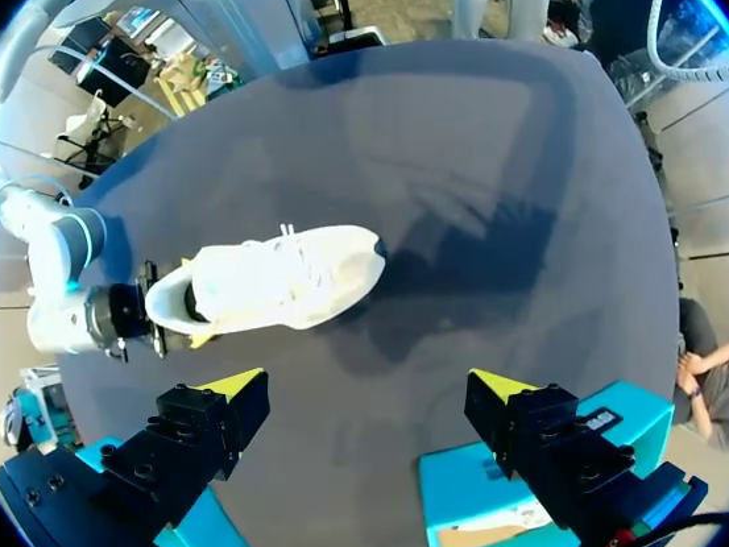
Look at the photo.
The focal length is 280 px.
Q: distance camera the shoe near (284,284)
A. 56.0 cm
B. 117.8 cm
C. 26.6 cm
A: C
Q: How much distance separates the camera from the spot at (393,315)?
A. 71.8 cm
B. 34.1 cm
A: B
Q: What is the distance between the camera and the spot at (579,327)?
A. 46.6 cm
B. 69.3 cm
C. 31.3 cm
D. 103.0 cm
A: C
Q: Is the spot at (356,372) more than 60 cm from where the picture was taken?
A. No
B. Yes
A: A
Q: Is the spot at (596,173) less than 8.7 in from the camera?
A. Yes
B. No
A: B
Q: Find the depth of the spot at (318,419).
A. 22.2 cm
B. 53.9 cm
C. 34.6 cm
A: C
